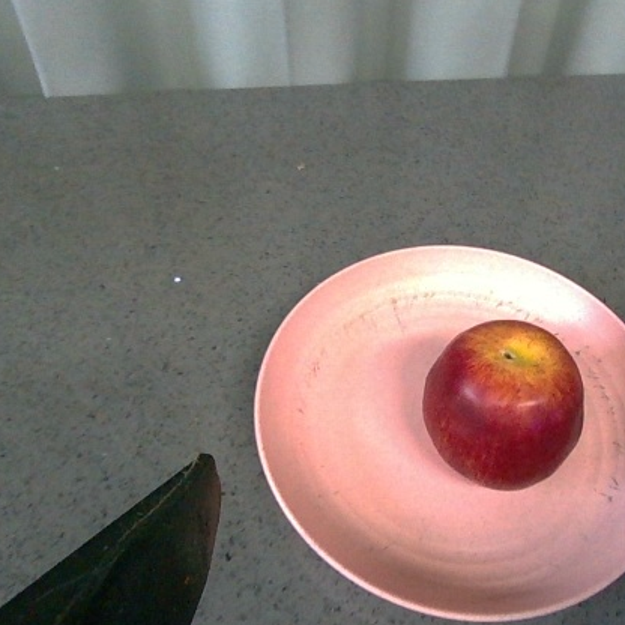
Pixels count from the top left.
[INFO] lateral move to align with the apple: 3.8 cm to the right
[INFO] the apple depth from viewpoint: 26.8 cm
